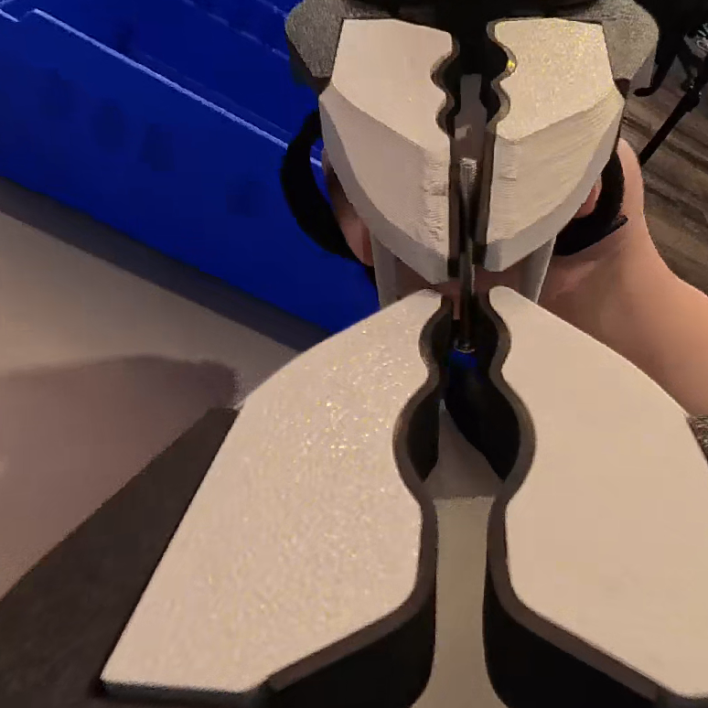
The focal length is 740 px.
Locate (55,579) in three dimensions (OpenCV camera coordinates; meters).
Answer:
(-0.028, 0.022, 0.079)

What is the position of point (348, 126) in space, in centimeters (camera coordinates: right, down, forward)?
(0.1, -4.5, 14.4)

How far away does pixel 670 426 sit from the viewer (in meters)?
0.089

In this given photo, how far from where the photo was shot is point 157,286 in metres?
0.405

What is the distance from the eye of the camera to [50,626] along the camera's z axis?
74 mm

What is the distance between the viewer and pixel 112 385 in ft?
1.161

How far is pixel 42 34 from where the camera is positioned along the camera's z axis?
343 millimetres

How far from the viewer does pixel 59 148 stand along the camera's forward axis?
0.389 meters

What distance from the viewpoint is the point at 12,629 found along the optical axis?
75 mm

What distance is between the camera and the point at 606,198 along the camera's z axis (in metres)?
0.214

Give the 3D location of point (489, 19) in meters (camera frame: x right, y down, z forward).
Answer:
(0.037, -0.087, 0.186)

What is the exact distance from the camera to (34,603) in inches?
3.02
